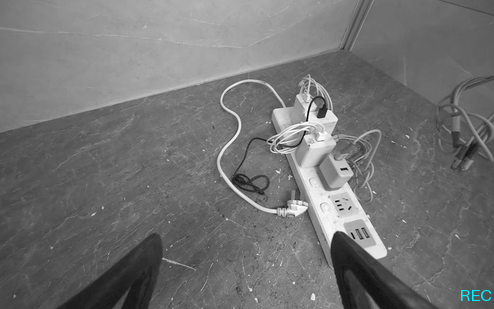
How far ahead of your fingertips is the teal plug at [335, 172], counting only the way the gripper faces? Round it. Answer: 0.16 m
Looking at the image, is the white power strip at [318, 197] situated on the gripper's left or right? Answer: Right
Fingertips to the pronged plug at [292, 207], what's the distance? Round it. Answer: 0.20 m
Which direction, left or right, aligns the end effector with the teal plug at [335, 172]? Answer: Right
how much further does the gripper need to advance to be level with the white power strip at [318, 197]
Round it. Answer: 0.16 m
